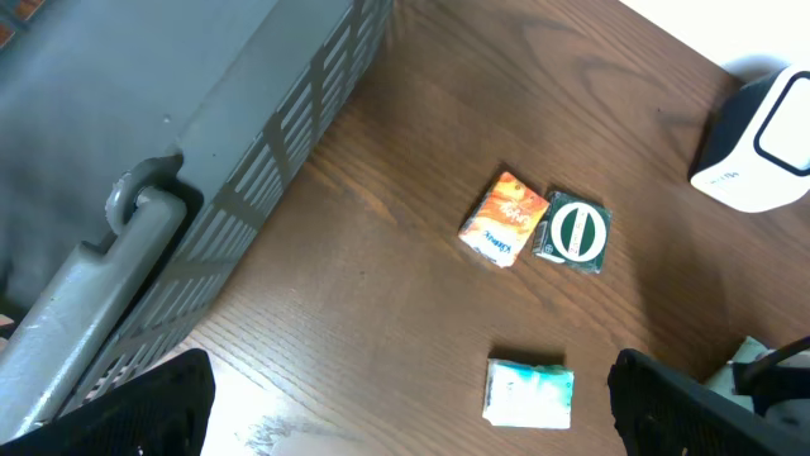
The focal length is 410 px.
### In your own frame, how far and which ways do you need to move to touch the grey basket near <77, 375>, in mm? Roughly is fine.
116 millimeters to the left, 38 millimeters down and 35 millimeters forward

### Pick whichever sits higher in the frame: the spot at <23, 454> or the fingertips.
the fingertips

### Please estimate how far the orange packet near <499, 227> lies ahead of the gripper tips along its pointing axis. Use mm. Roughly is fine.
about 262 millimeters

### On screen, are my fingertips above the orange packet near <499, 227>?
no

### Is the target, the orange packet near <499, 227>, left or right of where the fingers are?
right

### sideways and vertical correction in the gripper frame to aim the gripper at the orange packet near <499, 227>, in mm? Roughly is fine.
82 millimeters to the right and 89 millimeters down

